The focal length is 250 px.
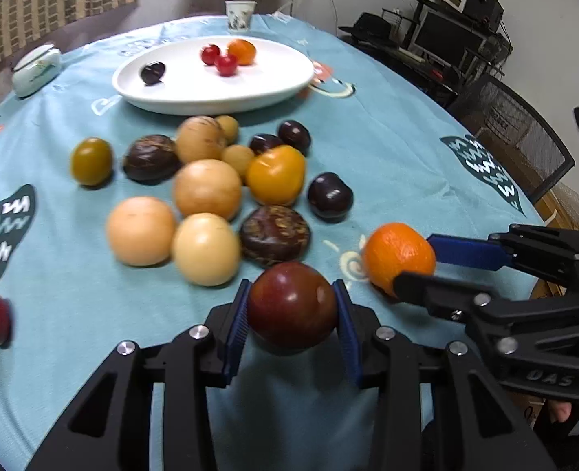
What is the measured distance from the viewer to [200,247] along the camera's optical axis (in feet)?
0.384

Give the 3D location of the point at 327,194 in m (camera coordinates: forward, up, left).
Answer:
(0.160, 0.026, -0.025)

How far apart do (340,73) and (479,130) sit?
98.1cm

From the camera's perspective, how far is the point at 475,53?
622 mm

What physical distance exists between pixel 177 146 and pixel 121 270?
3.67 inches

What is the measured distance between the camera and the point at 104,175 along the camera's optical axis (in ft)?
0.507

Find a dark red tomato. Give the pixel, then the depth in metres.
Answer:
(291, 303), 0.092 metres

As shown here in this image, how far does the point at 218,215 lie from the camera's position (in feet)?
0.474

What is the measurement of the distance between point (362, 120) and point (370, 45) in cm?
113.7

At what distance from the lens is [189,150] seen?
156mm

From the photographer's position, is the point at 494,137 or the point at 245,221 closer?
the point at 245,221

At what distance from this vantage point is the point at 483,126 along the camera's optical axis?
83.8 centimetres

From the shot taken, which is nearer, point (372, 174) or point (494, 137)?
point (372, 174)

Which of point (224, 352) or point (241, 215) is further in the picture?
point (241, 215)

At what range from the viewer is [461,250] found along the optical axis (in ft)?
0.412

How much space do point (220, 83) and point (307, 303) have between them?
0.283m

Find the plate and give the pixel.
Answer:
(283, 85)

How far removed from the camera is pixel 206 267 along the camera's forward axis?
0.118 m

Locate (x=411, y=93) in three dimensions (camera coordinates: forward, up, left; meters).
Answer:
(0.335, 0.234, -0.206)
